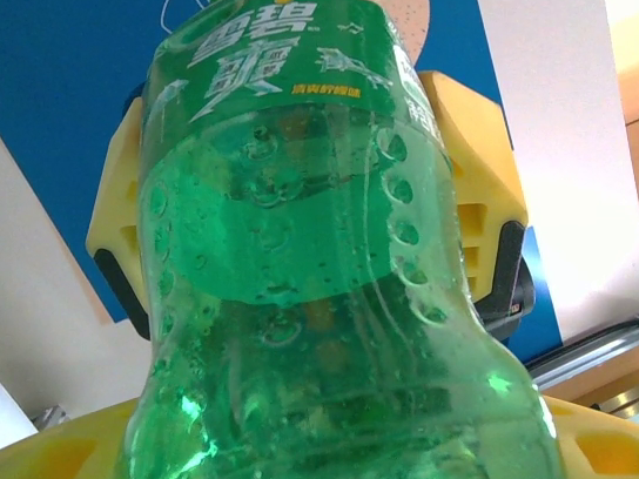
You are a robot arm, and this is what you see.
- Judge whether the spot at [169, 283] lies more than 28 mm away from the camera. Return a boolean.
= True
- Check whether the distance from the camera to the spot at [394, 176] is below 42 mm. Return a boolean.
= False
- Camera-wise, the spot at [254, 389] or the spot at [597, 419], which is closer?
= spot at [254, 389]
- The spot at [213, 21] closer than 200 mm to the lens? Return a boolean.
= True
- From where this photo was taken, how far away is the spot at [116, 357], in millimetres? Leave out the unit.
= 643
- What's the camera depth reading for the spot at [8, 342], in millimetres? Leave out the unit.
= 609
